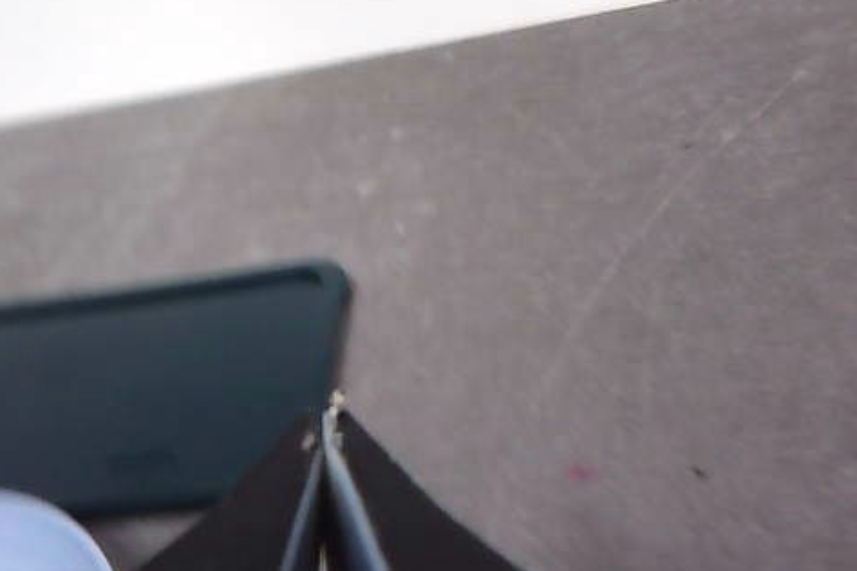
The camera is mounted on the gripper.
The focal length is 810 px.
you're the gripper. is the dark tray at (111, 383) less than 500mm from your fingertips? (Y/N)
Y
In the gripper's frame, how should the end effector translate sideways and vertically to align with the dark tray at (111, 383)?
left by 101mm / down by 116mm
